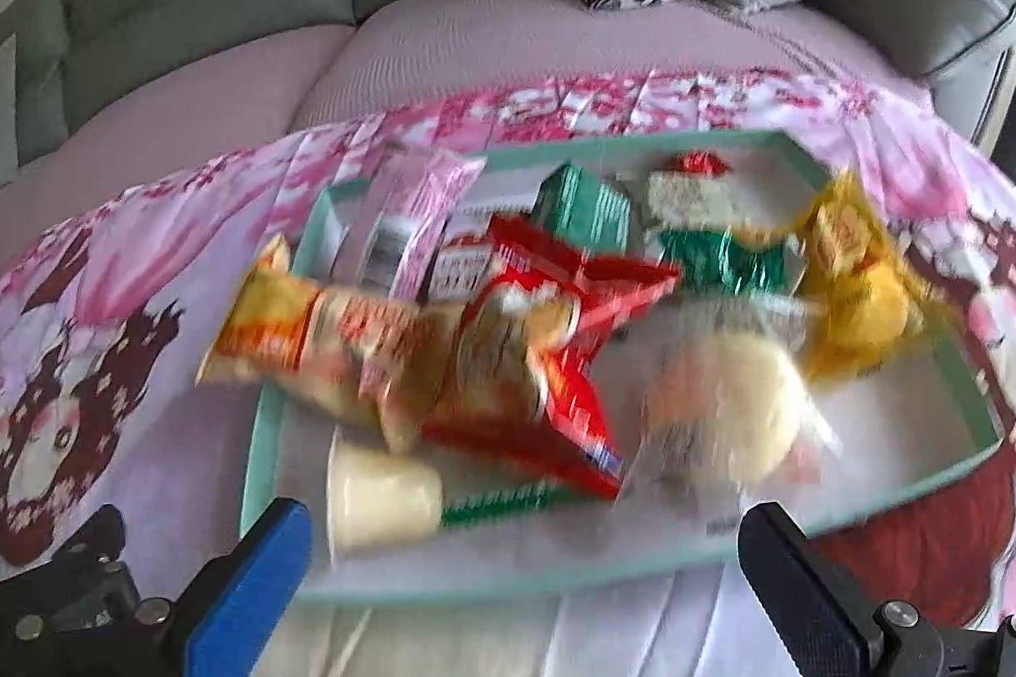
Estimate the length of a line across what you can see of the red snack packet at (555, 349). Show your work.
Physical size ≈ 6.7 cm
Edge pixels: (518, 465), (586, 258)
Size in pixels = √((586 - 518)² + (465 - 258)²) = 218 px
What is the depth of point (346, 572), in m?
0.165
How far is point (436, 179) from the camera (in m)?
0.214
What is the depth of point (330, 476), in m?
0.145
